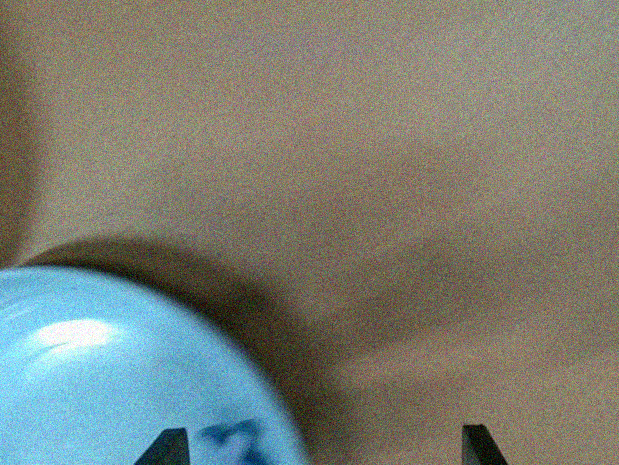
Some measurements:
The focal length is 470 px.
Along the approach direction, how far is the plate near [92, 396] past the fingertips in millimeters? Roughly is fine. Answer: 47 mm.
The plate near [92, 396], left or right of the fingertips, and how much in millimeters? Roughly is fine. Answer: Left: 110 mm.
